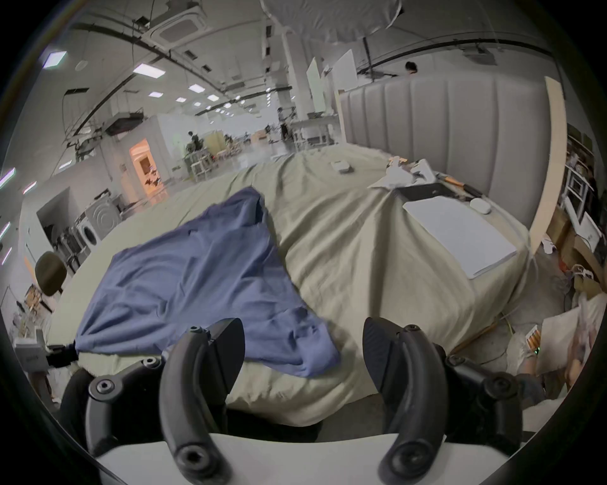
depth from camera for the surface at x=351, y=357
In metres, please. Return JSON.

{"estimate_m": 0.142}

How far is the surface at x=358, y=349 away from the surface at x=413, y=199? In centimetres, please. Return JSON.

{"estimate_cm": 34.0}

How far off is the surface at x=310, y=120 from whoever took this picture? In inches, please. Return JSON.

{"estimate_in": 112.9}

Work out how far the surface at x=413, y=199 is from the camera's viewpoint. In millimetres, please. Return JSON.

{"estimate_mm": 344}

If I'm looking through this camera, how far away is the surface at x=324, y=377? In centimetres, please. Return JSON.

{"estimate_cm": 13.5}

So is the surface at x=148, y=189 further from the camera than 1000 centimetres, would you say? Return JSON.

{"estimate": false}

